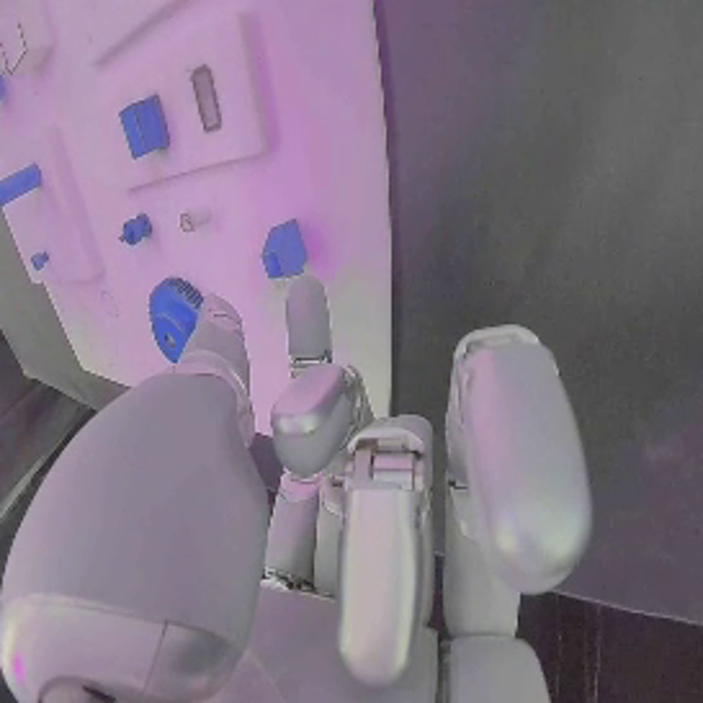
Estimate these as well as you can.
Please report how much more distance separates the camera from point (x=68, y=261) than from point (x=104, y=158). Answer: 4.8 cm
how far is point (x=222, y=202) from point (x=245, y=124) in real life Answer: 4.2 cm
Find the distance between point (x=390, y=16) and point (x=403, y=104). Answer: 2.9 cm
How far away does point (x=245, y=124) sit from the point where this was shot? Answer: 14.0 cm
